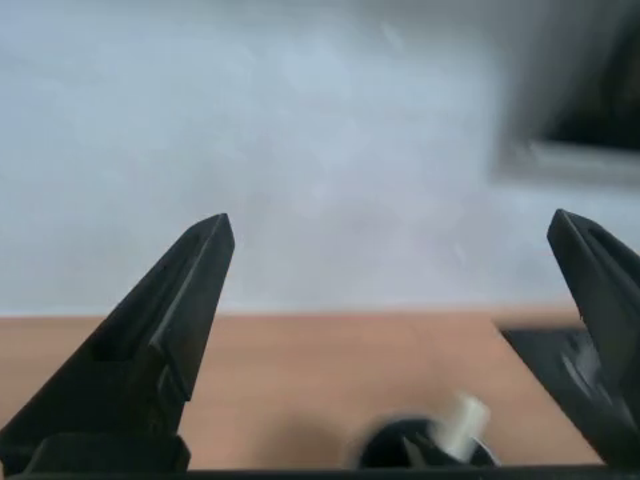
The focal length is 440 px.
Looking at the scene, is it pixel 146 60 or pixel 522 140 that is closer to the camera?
pixel 146 60

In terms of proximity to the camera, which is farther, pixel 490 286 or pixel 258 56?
pixel 490 286

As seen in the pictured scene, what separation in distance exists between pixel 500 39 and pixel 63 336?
89.2 cm

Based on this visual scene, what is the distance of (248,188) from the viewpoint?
0.785m

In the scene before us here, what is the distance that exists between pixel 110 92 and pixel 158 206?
0.628 ft

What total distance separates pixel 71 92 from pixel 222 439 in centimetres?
54.5

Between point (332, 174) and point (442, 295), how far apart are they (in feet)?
1.379

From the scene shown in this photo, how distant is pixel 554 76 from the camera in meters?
0.780

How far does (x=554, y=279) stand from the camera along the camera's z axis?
1027 mm

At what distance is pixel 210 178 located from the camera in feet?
2.504

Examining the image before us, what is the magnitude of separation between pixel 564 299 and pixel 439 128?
0.655 m

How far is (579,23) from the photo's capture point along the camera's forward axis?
0.735m

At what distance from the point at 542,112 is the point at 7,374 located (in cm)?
99.9

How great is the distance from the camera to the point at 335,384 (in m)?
0.749

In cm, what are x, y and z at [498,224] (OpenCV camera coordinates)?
(39.6, -3.4, 92.8)

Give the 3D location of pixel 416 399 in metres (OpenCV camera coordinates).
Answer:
(0.173, 0.284, 0.754)

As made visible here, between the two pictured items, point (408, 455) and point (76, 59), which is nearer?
point (408, 455)

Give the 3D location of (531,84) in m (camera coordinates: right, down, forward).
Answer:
(0.399, -0.294, 0.781)

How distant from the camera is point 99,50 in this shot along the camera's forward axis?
2.121 feet

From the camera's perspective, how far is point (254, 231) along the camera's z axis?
829 mm

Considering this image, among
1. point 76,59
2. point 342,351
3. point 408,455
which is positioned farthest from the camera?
point 342,351

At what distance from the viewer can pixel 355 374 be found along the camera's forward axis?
0.782m

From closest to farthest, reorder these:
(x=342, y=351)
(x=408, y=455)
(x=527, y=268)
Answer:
(x=408, y=455), (x=342, y=351), (x=527, y=268)
